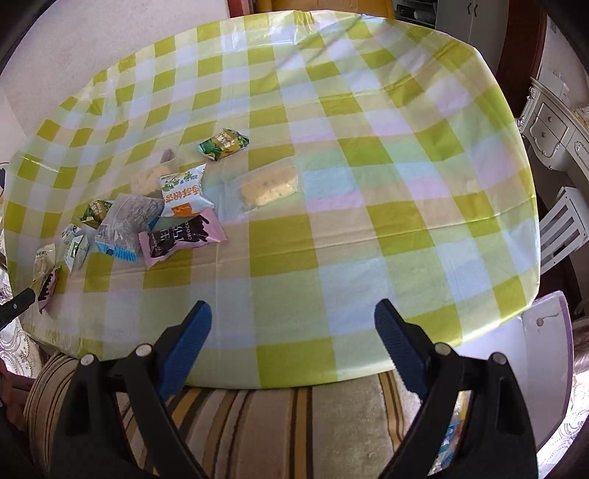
Is the spot at (169, 300) further back in the scene than the spot at (447, 334)? Yes.
Any idea how far the spot at (362, 119) is from the spot at (392, 418)? Round it. 34cm.
Compare the depth of the spot at (392, 418) and the spot at (258, 249). Which is farther? The spot at (258, 249).
The spot at (362, 119) — depth? Round it. 28cm.
depth from camera for the spot at (352, 273)
Round it. 18cm.
